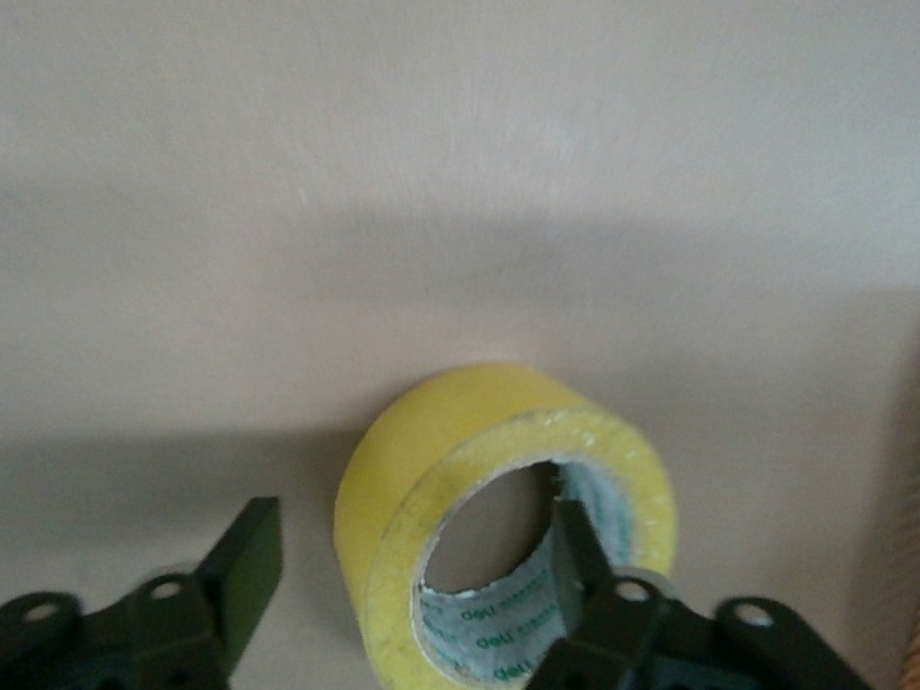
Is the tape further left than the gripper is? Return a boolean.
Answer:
false
